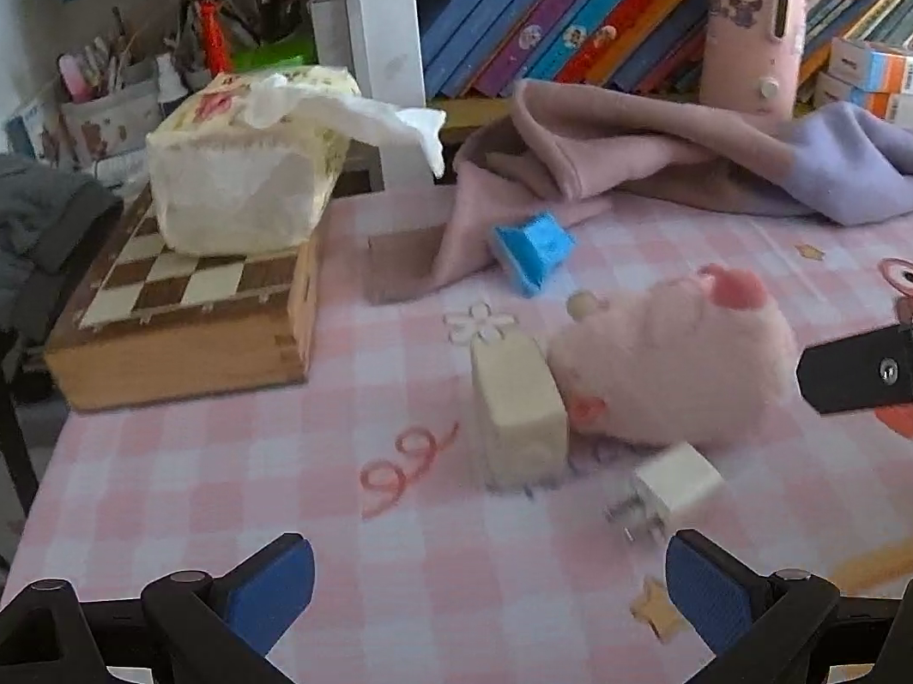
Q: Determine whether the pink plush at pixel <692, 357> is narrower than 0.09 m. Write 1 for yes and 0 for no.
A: 1
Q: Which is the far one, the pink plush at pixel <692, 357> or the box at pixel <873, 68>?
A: I'd go with the box.
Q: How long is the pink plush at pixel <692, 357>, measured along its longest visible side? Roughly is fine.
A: My estimate is 10 cm.
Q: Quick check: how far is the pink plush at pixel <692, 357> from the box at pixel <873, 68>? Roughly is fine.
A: Somewhere around 44 cm.
